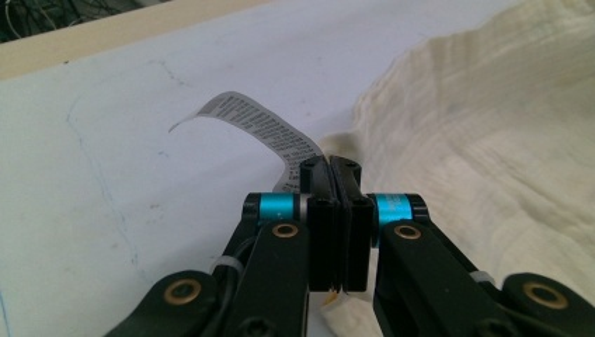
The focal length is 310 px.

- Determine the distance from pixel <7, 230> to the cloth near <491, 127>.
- 0.295 m
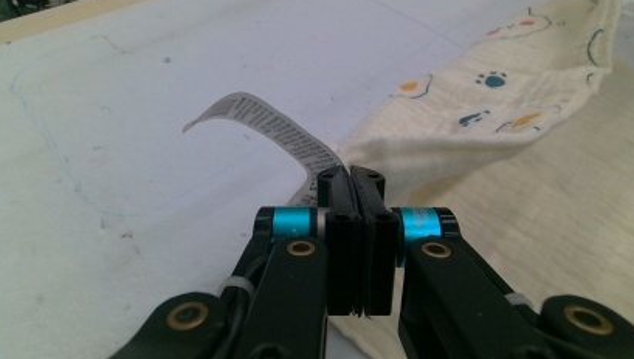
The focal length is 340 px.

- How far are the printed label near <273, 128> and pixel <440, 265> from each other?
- 0.089 m
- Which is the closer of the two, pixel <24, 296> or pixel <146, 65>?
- Pixel <24, 296>
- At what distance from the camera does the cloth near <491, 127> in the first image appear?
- 0.213 m
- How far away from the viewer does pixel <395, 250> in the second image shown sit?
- 0.082 m
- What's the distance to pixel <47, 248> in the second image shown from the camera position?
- 0.158 m
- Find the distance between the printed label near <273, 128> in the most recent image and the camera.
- 0.136 m
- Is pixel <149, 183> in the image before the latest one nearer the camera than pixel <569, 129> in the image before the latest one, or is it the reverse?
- Pixel <149, 183> in the image before the latest one
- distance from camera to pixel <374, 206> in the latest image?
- 0.087 m
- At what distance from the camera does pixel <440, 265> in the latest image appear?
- 0.068 m
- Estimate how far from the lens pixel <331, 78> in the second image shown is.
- 0.245 m
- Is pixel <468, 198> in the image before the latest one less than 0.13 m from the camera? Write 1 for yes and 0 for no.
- 0
